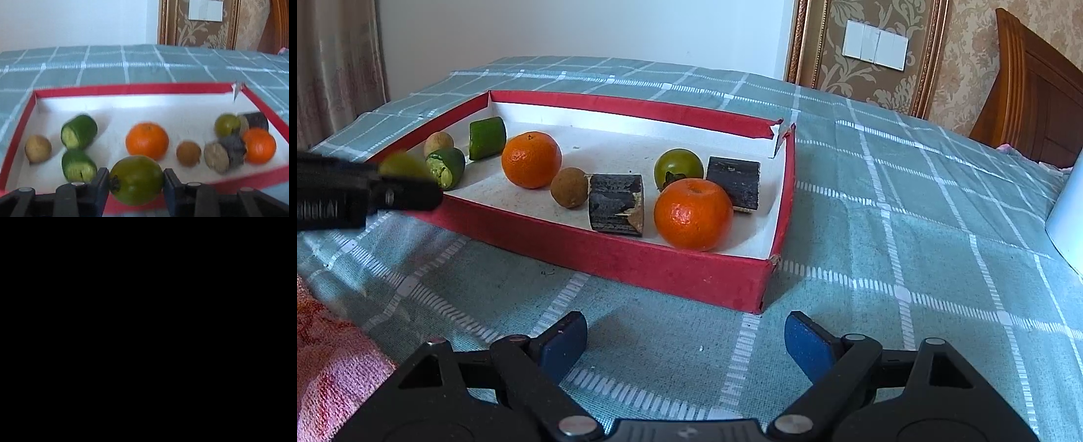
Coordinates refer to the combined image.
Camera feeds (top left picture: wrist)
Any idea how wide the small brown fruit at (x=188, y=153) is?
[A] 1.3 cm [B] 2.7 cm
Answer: B
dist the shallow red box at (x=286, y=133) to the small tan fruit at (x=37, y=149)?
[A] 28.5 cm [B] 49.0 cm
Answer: A
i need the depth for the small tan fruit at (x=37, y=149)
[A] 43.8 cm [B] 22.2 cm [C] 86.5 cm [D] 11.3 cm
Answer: B
